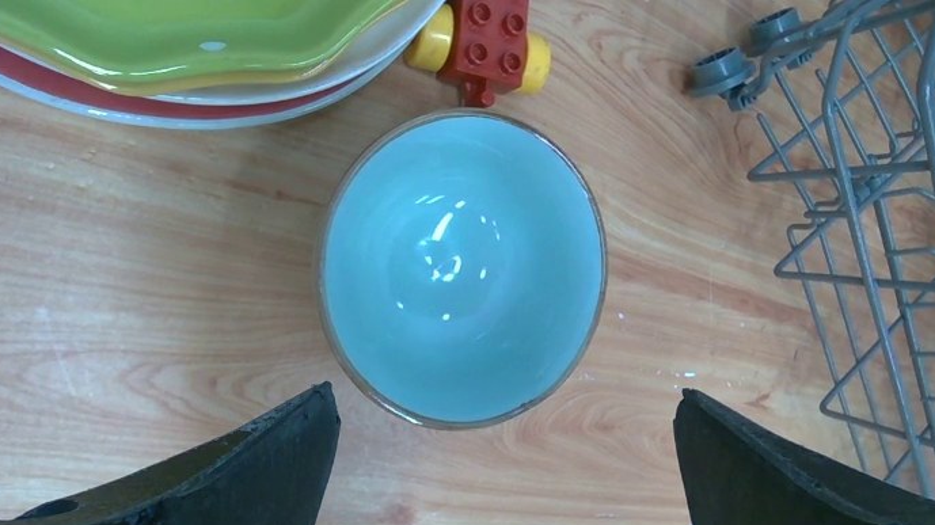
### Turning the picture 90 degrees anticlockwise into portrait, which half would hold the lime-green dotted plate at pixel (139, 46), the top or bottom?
bottom

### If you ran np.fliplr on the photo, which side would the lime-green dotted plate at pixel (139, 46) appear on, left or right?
right

